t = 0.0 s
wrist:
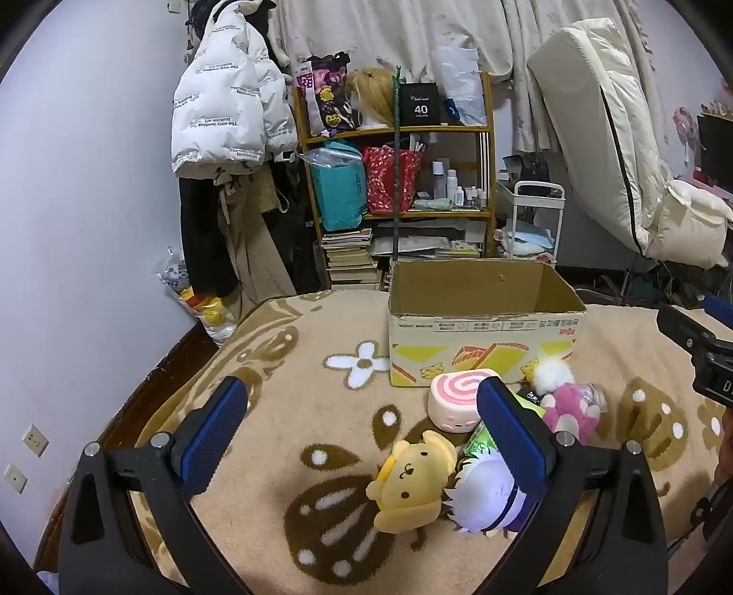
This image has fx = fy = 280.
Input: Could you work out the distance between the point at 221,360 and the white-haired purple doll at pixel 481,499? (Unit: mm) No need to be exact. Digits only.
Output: 465
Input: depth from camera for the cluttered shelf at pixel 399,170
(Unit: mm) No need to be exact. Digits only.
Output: 920
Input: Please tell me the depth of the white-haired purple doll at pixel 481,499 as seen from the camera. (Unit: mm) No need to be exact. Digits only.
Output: 171
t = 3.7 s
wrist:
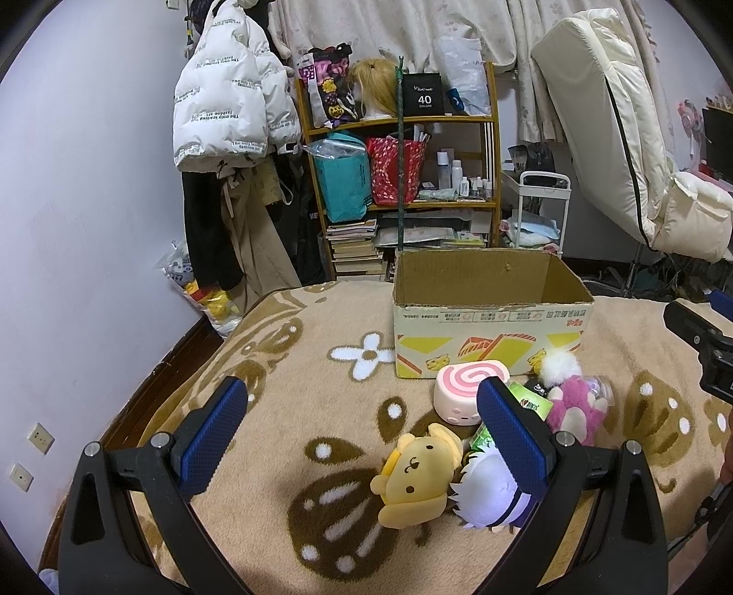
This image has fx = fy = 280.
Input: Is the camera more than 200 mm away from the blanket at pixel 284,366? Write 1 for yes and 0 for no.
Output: 1
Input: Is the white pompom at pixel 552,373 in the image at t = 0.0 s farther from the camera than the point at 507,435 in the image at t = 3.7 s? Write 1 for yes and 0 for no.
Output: 1
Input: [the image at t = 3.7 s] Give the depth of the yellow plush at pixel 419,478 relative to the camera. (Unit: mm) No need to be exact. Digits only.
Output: 199
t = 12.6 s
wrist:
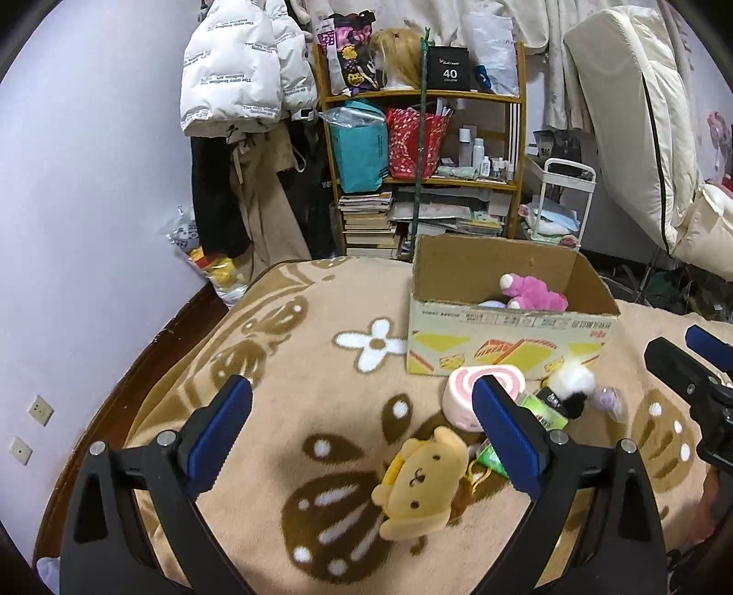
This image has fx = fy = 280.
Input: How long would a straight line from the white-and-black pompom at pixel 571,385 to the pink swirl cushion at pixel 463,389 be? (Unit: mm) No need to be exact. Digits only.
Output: 132
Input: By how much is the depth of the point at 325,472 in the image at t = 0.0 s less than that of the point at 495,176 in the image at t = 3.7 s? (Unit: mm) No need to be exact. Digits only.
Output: 626
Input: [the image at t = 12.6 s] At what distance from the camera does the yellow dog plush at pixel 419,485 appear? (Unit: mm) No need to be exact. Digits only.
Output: 187
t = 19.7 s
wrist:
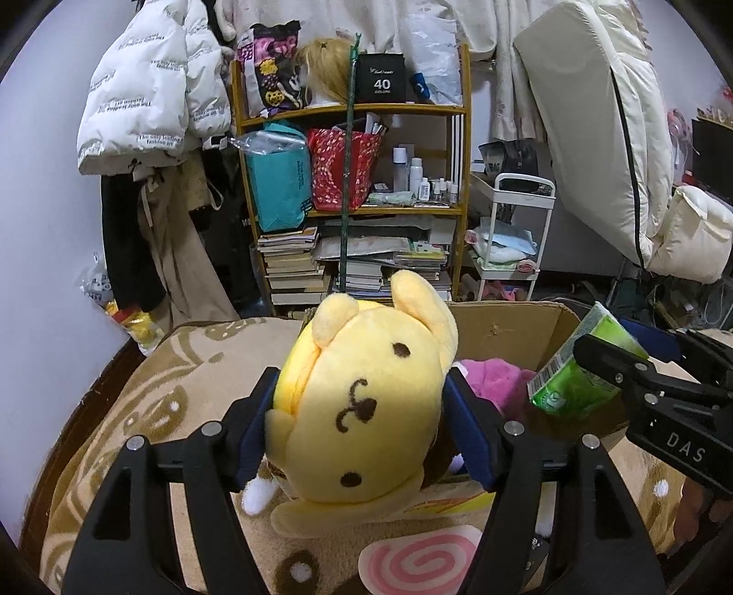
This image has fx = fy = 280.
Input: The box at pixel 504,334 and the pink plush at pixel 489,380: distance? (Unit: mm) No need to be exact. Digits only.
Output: 61
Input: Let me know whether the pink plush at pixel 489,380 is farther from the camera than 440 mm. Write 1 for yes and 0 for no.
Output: 0
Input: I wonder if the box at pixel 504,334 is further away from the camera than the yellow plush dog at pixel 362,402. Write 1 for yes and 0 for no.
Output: 1
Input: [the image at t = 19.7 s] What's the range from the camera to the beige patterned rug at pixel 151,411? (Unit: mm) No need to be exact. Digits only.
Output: 254
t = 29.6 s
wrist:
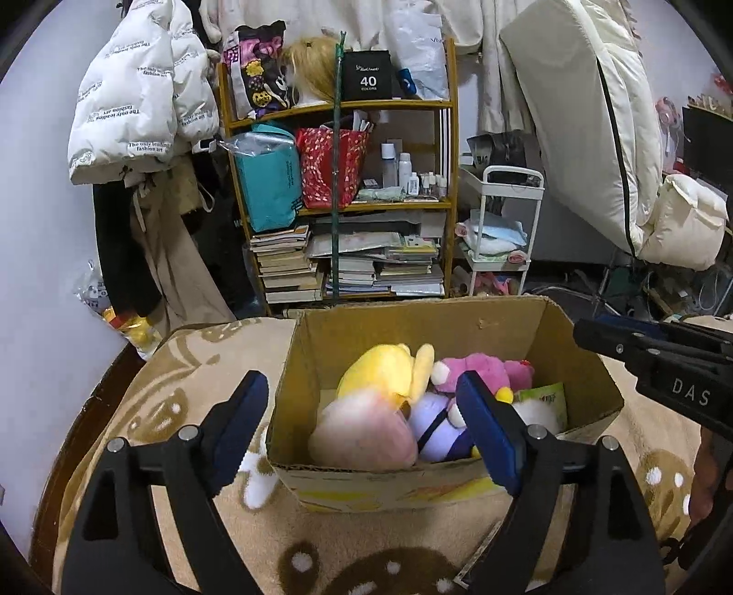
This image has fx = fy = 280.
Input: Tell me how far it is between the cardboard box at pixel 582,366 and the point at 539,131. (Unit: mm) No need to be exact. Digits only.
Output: 907
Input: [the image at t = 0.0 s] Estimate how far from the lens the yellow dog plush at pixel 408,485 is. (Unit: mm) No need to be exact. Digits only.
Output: 201
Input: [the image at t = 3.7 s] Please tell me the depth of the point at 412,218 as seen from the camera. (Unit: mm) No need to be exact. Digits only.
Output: 1070
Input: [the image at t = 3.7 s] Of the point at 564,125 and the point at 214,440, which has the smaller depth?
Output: point at 214,440
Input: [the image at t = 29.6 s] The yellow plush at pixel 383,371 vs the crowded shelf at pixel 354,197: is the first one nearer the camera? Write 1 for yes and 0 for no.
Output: 1
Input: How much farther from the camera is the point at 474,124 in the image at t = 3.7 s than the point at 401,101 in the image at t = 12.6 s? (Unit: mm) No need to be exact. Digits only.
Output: 194
